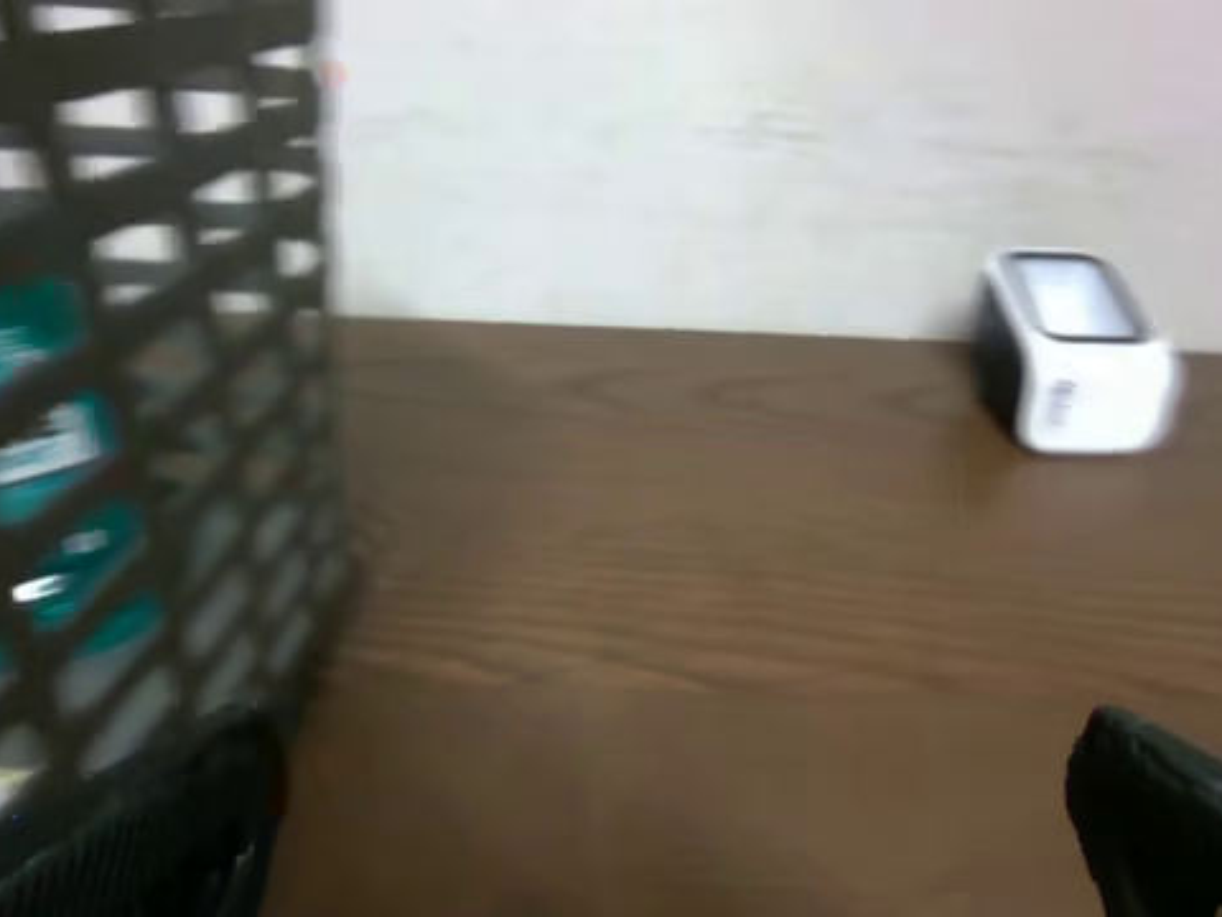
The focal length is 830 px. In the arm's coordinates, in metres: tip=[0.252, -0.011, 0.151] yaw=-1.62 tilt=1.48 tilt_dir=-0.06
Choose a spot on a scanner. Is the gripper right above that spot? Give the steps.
Scanner: pixel (1078, 352)
Going straight down, the gripper lands: below the image
Gap right in the image ≈ 0.237 m
Gap up in the image ≈ 0.365 m
Image right, in the arm's axes = (cos(yaw), sin(yaw)) = (cos(-1.62), sin(-1.62)) = (-0.049, -0.999)
Image up, in the arm's axes = (-sin(yaw), cos(yaw)) = (0.999, -0.049)
Move = gap right × image right + gap up × image up = 0.237 × (-0.049, -0.999) + 0.365 × (0.999, -0.049) = (0.353, -0.255) m
Goal = tip + move = (0.252, -0.011) + (0.353, -0.255) = (0.605, -0.266) m
Distance to move = √(0.353² + (-0.255)²) = 0.435 m
Lined up (within 0.02 m)? 0.435 ≥ 0.02, so no
